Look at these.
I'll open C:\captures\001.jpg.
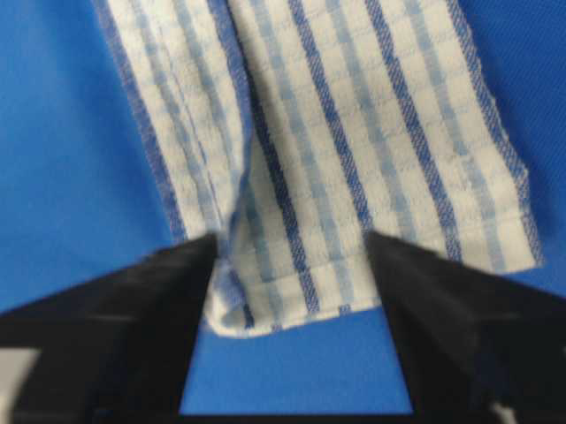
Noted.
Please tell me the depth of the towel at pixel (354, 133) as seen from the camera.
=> 0.214 metres
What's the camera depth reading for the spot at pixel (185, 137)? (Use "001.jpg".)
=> 0.226 metres
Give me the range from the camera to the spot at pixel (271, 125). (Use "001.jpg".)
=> 0.219 metres
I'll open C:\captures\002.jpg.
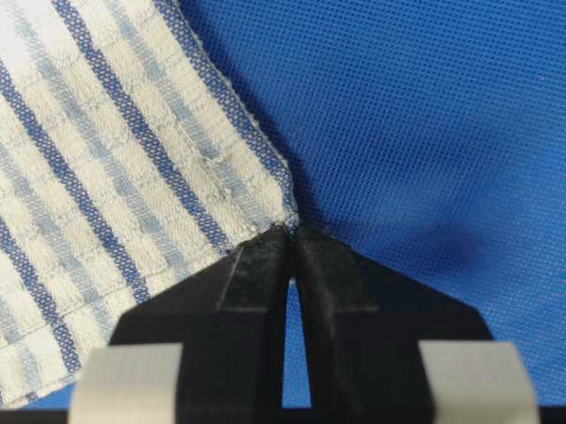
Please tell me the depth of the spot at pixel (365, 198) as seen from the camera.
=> 0.168 metres
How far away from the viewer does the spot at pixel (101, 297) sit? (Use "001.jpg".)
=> 0.096 metres
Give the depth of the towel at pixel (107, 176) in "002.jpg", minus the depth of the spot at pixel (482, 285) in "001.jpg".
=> 0.076 metres
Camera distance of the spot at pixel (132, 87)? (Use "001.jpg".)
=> 0.229 metres
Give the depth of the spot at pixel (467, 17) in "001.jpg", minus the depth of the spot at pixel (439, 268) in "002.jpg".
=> 0.036 metres
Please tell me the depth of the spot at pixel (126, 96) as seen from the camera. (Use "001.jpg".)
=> 0.229 metres
